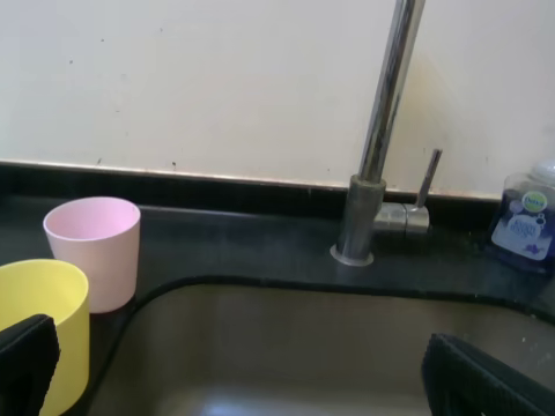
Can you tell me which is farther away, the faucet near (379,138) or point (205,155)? point (205,155)
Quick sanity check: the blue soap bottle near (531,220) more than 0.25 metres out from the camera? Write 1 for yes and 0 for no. 1
